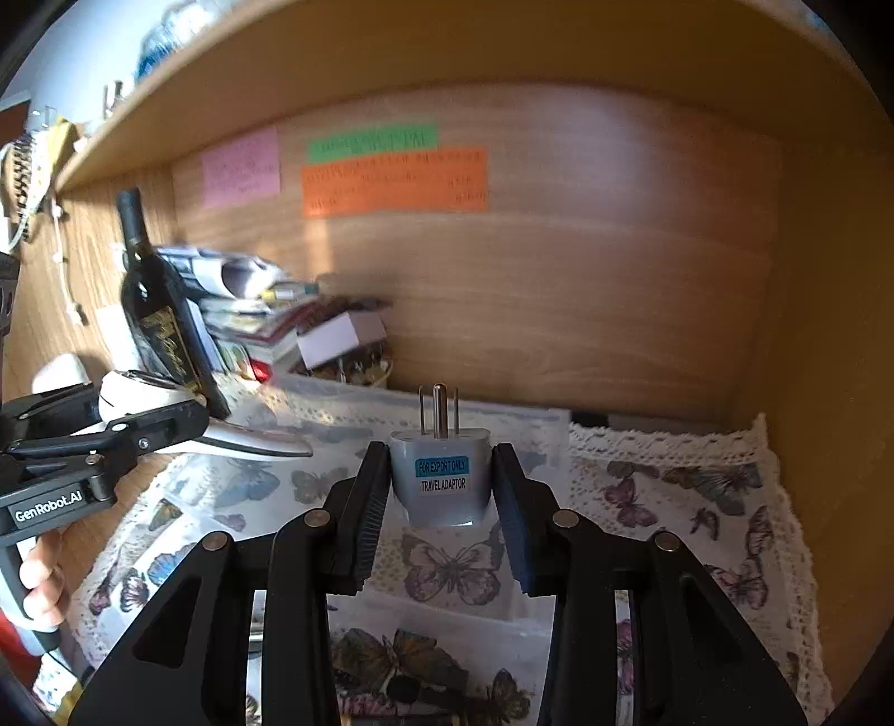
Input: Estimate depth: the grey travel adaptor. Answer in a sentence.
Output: Along the camera's viewing axis, the grey travel adaptor is 3.8 inches out.
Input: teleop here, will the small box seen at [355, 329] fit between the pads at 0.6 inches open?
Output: No
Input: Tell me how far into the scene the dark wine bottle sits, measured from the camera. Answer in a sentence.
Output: The camera is separated from the dark wine bottle by 9.2 inches.
